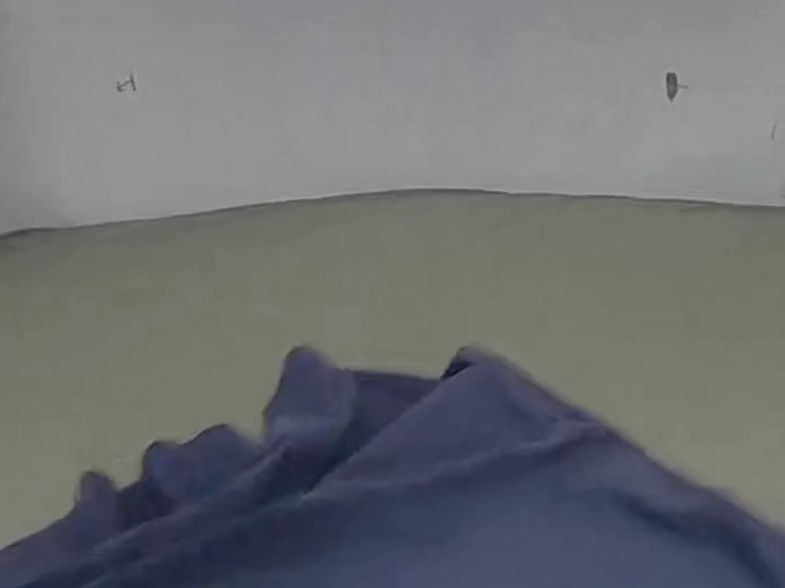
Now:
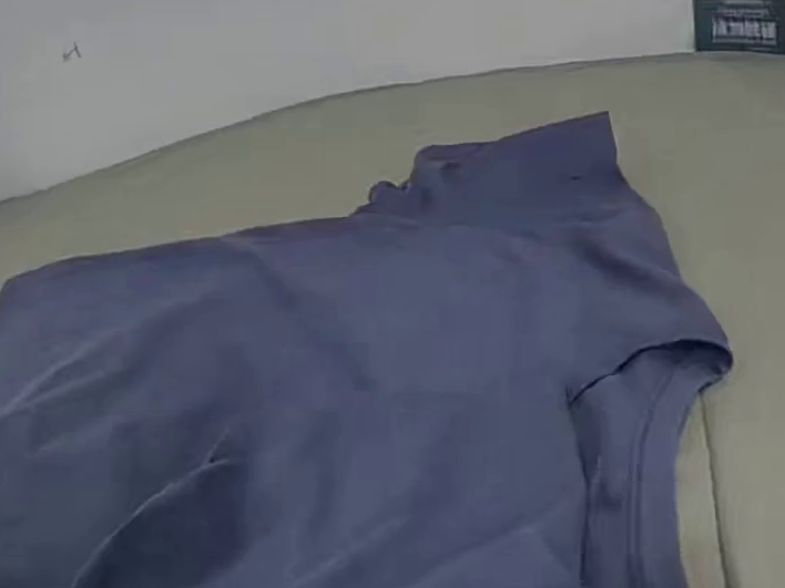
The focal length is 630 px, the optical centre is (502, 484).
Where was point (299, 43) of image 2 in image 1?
[377, 124]
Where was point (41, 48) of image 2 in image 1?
[95, 71]
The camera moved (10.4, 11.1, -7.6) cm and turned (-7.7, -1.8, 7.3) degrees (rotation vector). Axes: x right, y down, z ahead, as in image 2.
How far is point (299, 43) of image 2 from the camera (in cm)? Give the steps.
Match in image 1: (377, 124)
Lens distortion: too large to triangulate
Depth ≈ 91.2 cm
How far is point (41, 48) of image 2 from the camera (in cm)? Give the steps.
Match in image 1: (95, 71)
Lens distortion: too large to triangulate
Depth ≈ 85.9 cm
